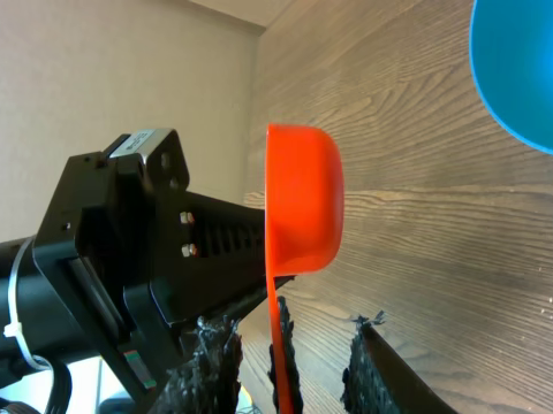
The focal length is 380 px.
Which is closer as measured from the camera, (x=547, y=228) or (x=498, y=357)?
(x=547, y=228)

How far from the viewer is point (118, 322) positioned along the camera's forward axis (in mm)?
138

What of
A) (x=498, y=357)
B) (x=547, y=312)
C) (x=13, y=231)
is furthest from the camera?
(x=13, y=231)

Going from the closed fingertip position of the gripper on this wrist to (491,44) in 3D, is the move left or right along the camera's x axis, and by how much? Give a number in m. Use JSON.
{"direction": "right", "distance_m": 0.123}

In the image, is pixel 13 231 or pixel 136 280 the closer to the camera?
pixel 136 280

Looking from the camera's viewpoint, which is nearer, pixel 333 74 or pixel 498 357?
pixel 498 357

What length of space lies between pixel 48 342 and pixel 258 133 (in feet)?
2.350

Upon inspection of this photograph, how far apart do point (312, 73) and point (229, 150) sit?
0.319 metres

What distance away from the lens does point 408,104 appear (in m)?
0.405

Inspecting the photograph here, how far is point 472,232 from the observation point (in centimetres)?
32.0

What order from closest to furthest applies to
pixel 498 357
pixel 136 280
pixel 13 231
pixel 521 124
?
pixel 136 280
pixel 521 124
pixel 498 357
pixel 13 231

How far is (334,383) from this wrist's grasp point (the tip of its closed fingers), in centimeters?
45.9

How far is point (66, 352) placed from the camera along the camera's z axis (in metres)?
0.142

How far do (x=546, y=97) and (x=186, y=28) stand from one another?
751 mm

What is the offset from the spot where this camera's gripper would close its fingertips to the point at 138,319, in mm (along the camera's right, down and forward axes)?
(-54, 5, 41)

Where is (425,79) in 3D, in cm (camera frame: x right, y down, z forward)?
(15.8, -13.4, 38.4)

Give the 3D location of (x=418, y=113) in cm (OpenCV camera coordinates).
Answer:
(15.3, -10.1, 39.1)

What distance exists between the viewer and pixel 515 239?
0.285 meters

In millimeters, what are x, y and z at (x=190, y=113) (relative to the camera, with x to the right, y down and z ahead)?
(-184, -204, 825)

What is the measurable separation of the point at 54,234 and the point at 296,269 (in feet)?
0.266

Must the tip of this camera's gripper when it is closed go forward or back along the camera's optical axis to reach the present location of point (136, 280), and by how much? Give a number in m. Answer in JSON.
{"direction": "forward", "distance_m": 0.040}

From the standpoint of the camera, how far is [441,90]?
1.191ft

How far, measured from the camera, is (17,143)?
0.693 metres

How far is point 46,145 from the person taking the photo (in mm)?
713

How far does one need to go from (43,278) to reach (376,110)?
1.338 ft

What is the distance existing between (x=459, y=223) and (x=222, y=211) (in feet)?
0.828

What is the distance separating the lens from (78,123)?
73.1 centimetres
